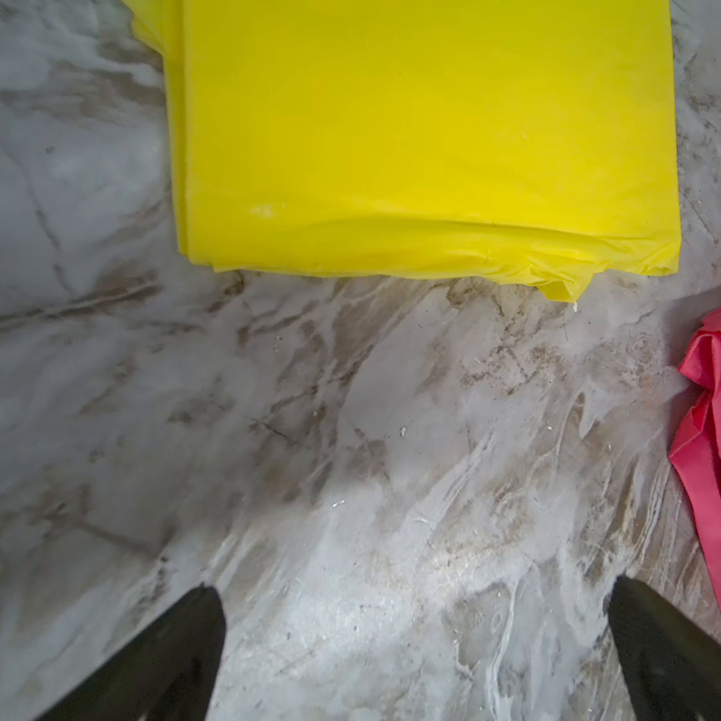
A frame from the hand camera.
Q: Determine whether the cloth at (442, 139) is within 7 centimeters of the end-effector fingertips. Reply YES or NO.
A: NO
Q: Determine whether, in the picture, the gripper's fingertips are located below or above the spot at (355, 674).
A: above
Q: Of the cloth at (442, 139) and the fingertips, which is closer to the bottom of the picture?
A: the fingertips
